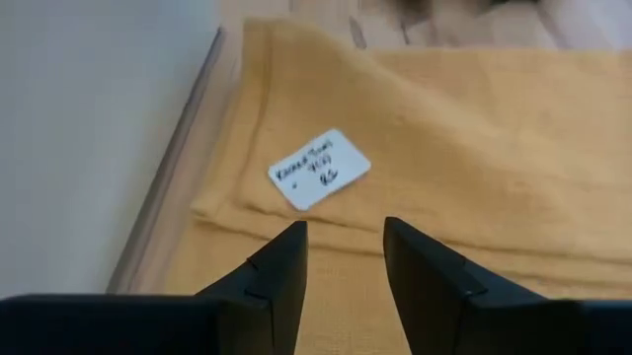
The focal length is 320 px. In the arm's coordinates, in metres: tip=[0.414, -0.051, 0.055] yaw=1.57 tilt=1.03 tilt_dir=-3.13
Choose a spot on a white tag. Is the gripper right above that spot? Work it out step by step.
White tag: at (320, 169)
Where the gripper would land: (342, 288)
Error right in the picture ≈ -0.010 m
Error up in the picture ≈ 0.066 m
Picture right, in the arm's axes = (cos(yaw), sin(yaw)) = (cos(1.57), sin(1.57)) = (0.001, 1.000)
Picture up, in the arm's axes = (-sin(yaw), cos(yaw)) = (-1.000, 0.001)
Move = error right × picture right + error up × picture up = -0.010 × (0.001, 1.000) + 0.066 × (-1.000, 0.001) = (-0.066, -0.010) m
New position = tip + move = (0.414, -0.051) + (-0.066, -0.010) = (0.348, -0.061) m
Distance to move = √((-0.066)² + (-0.010)²) = 0.067 m
Lined up (within 0.02 m)? 0.067 ≥ 0.02, so no
